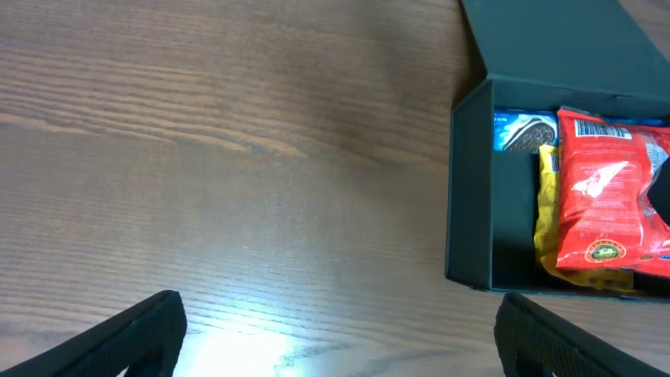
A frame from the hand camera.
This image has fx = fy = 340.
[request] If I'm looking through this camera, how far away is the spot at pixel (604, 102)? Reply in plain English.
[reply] Estimated at 31.4 centimeters.
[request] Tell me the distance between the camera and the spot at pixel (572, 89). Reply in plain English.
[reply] Estimated at 29.9 centimeters.
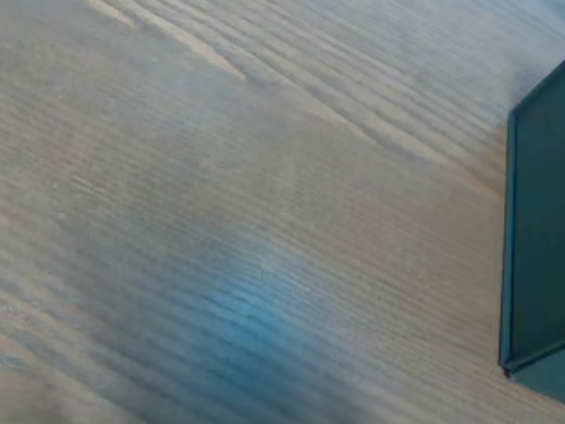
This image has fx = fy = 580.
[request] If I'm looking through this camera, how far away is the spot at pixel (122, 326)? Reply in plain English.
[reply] Estimated at 20.0 centimeters.
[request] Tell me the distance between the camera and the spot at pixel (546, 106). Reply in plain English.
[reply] Estimated at 34.2 centimeters.
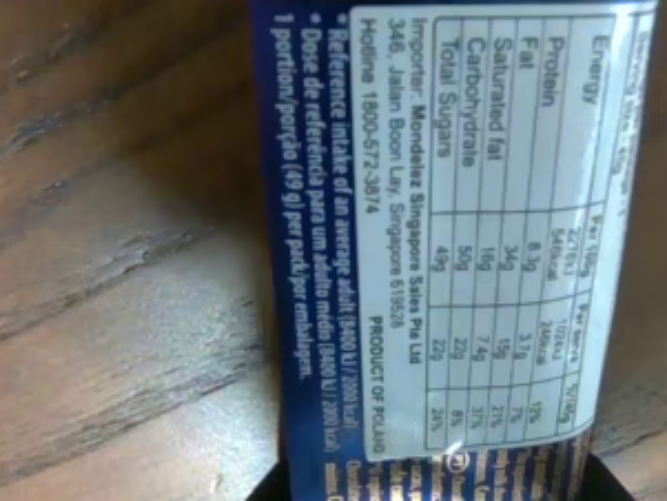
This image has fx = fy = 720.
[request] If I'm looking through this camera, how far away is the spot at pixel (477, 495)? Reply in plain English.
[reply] Estimated at 6.7 centimeters.
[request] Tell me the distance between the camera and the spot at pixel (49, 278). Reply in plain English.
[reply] Estimated at 8.4 centimeters.
